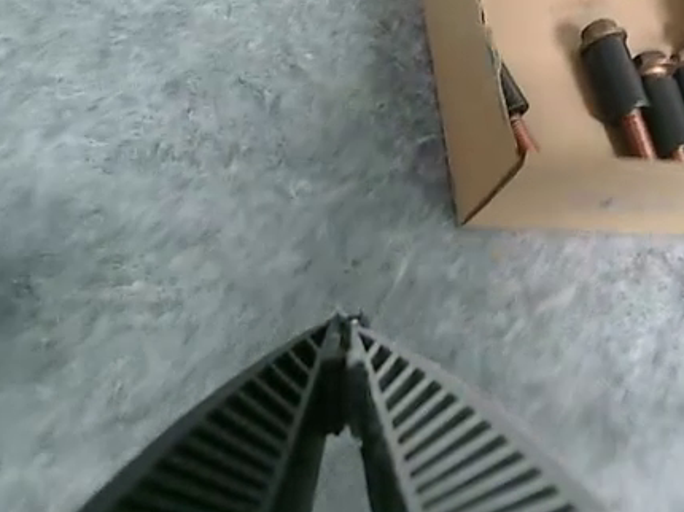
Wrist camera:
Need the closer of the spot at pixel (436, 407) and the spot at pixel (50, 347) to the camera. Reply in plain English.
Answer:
Should be the spot at pixel (436, 407).
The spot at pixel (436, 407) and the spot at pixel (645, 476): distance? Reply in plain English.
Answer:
Around 6.7 inches, point to point.
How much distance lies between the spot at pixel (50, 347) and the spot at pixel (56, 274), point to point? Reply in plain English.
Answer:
0.9 inches or so.
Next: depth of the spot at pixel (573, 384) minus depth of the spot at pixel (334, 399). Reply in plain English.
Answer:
5.0 inches, approximately.
